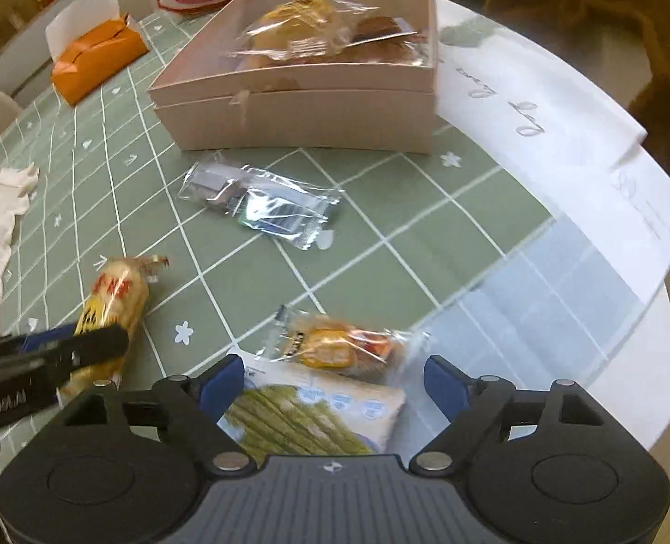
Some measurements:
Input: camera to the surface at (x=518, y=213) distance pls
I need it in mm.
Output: About 189 mm.
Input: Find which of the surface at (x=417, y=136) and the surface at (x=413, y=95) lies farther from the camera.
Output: The surface at (x=417, y=136).
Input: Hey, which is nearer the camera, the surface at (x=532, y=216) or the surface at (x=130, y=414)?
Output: The surface at (x=130, y=414).
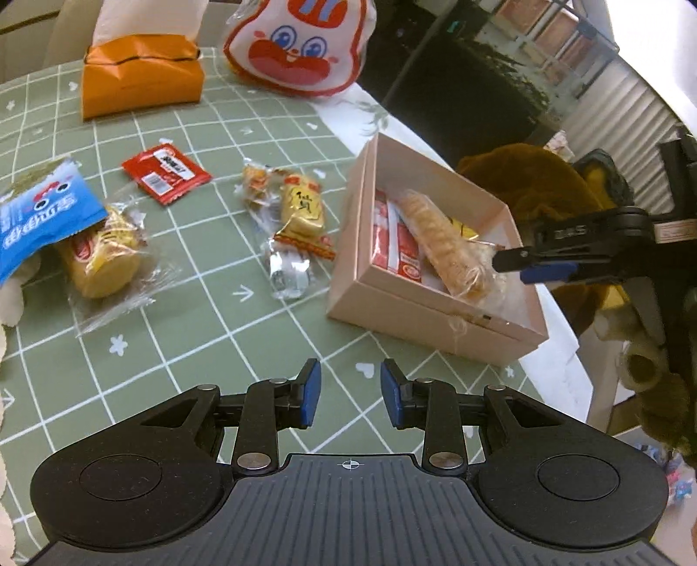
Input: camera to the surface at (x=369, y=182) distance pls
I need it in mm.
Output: About 272 mm.
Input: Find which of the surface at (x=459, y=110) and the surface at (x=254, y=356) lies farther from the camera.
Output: The surface at (x=459, y=110).
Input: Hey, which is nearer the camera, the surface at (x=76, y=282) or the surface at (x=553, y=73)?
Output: The surface at (x=76, y=282).
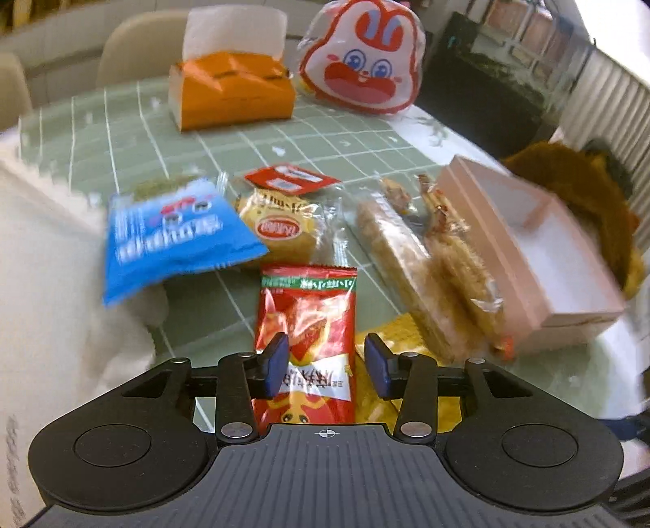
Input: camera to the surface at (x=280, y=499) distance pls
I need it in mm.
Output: About 41 mm.
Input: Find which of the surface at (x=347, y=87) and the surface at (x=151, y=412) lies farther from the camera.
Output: The surface at (x=347, y=87).
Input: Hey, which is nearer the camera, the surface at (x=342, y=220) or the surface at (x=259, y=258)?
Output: The surface at (x=259, y=258).
